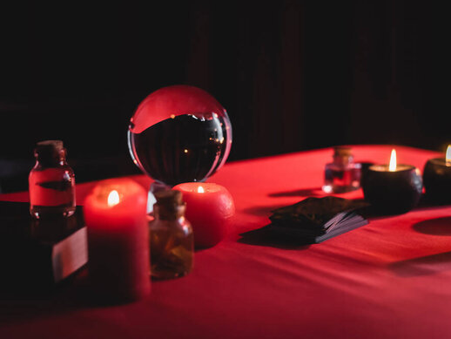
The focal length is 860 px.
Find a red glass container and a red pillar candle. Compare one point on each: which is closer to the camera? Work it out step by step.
Red glass container: pixel (51, 182), depth ≈ 90.3 cm
Red pillar candle: pixel (117, 240), depth ≈ 77.9 cm
Compare the depths: 77.9 < 90.3
Answer: red pillar candle
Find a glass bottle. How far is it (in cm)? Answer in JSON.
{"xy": [171, 237], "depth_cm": 82.7}
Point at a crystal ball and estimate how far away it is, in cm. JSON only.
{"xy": [179, 135], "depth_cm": 102.5}
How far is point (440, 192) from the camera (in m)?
1.104
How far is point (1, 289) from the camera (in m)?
0.817
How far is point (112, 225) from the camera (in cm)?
77.8
